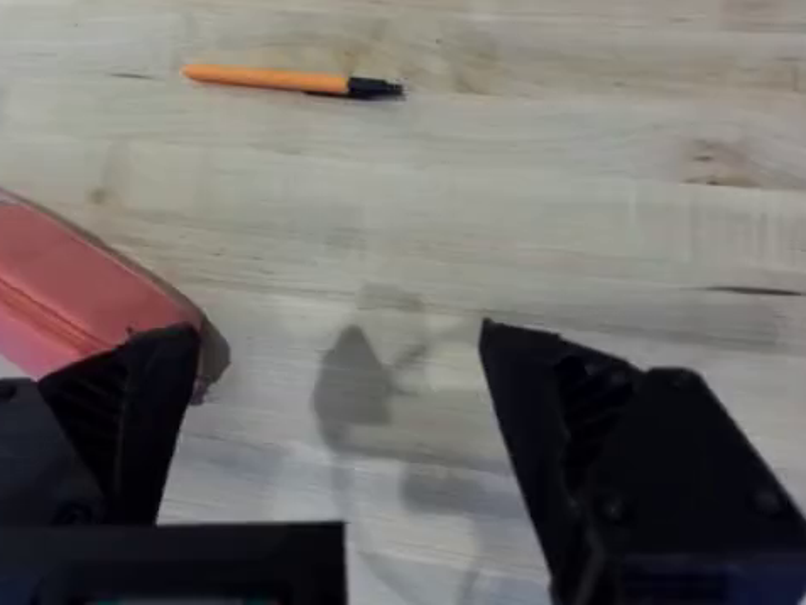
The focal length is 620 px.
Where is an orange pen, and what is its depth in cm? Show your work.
Position in the image: (321, 83)
Opposite edges: (183, 69), (401, 92)
Span in the image = sqrt((401 - 183)**2 + (92 - 69)**2) = 219 px
Real span ~ 14.7 cm
Distance = focal length * real span / span in the image = 620 * 14.7 / 219 = 41.6 cm
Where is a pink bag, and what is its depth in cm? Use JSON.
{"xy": [51, 299], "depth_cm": 32.3}
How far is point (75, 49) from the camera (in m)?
0.429
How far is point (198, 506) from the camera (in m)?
0.388
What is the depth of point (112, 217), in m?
0.414
